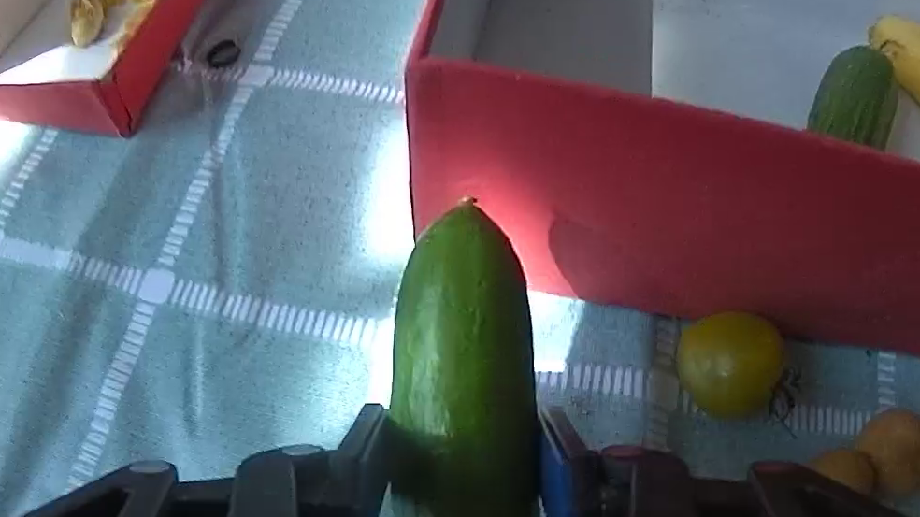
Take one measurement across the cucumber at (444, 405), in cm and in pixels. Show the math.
Physical size ≈ 3.0 cm
Edge pixels: (390, 406), (535, 405)
Size in the image = sqrt((535 - 390)^2 + (406 - 405)^2) = 145 px
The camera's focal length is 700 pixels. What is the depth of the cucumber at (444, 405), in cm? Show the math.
Depth = focal length * physical size / size in the image = 700 * 3.0 / 145 = 14.5 cm
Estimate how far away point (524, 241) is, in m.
0.208
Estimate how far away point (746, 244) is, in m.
0.186
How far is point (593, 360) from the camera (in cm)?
22.3
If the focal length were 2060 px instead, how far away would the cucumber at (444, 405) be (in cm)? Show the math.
Depth = focal length * physical size / size in the image = 2060 * 3.0 / 145 = 42.6 cm
